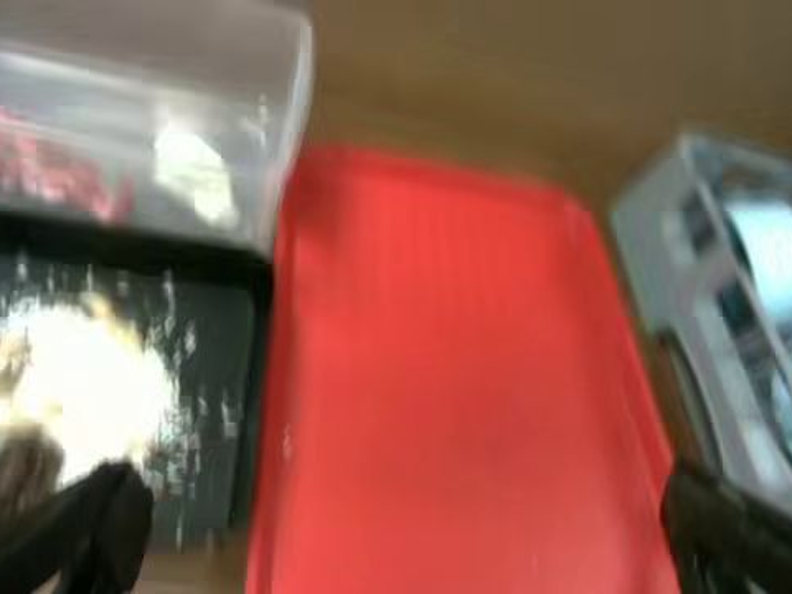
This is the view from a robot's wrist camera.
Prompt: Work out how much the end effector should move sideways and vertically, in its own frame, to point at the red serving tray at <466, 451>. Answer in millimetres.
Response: 40 mm right / 180 mm down

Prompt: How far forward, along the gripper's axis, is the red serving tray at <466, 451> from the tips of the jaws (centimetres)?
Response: ~20.9 cm

